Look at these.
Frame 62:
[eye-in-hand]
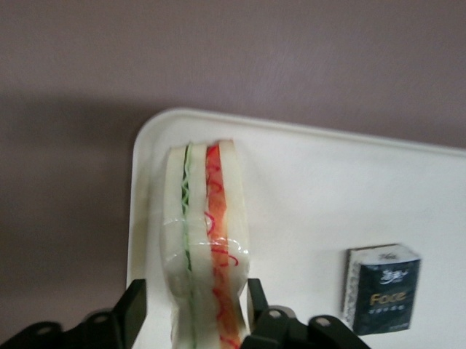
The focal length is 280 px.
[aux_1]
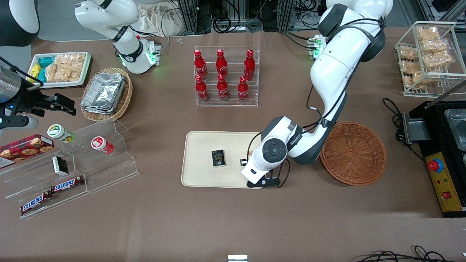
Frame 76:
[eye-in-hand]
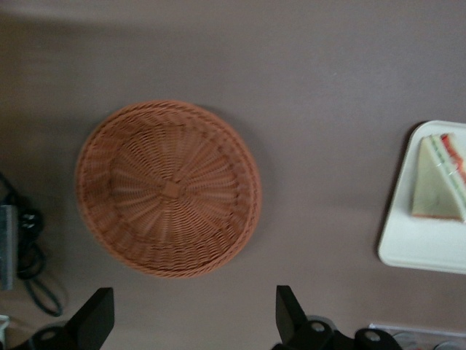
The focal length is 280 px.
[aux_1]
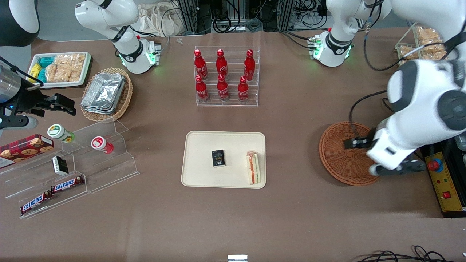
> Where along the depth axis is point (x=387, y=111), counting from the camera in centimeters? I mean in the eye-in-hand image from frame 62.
approx. 22.3 cm
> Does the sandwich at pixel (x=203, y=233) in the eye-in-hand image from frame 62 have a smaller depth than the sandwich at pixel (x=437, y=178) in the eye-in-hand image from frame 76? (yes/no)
yes
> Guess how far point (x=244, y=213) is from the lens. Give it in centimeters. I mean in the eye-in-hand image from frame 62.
approx. 16.8 cm
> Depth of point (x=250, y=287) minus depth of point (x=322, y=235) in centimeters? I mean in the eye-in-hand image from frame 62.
approx. -10.9 cm
